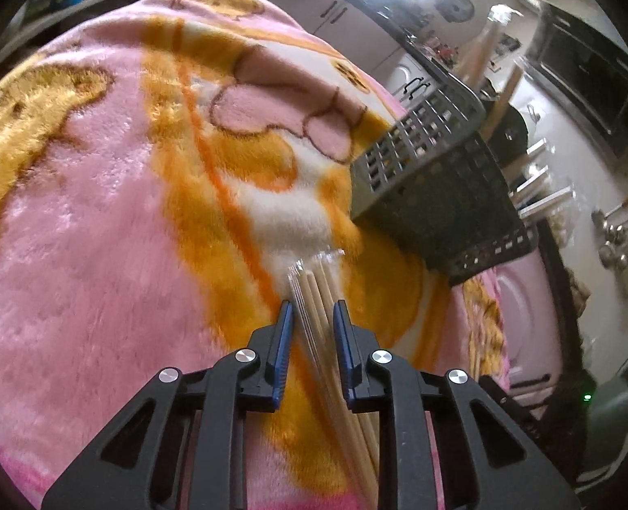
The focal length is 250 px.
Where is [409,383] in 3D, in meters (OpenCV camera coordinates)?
(0.028, 0.038, 0.063)

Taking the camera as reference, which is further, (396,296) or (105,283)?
(396,296)

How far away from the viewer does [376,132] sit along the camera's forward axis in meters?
0.253

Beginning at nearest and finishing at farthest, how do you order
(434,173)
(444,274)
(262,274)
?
(262,274) → (434,173) → (444,274)

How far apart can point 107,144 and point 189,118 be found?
0.178 ft

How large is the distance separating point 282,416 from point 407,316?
12.3 cm

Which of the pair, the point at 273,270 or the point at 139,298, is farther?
the point at 273,270

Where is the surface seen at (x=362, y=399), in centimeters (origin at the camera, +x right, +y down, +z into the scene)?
(1.4, 4.2, 6.4)

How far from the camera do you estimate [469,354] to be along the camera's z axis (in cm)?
24.1

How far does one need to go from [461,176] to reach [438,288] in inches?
5.13

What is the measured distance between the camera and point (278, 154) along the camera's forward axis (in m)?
0.155

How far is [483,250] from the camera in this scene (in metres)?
0.206

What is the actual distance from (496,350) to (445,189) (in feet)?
1.175

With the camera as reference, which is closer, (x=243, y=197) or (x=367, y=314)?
(x=243, y=197)

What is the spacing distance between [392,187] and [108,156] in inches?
6.49

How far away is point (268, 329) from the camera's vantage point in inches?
3.86

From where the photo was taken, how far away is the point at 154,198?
0.094 metres

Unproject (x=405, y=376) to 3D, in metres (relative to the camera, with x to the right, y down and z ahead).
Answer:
(0.028, 0.037, 0.066)

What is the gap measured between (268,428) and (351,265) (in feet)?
0.352

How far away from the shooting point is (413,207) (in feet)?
0.555

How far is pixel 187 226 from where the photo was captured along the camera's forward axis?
10.1 cm

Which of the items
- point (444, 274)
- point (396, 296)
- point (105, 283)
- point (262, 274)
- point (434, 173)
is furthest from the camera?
point (444, 274)

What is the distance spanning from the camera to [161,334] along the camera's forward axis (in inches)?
3.10
